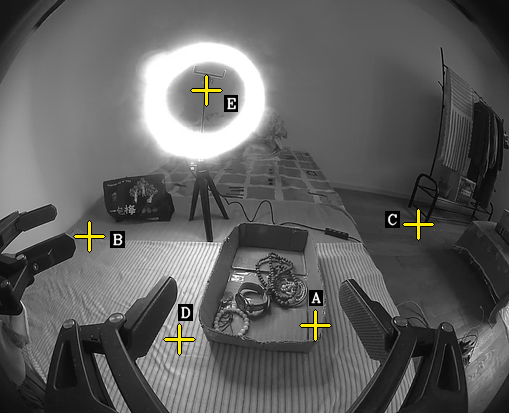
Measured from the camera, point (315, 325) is 254 millimetres away.
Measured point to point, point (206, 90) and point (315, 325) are 485 millimetres apart.
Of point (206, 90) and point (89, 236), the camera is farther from point (89, 236).
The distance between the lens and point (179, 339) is 250 millimetres.
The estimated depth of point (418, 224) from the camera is 1203 millimetres.
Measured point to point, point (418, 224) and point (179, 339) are 1740 millimetres apart.
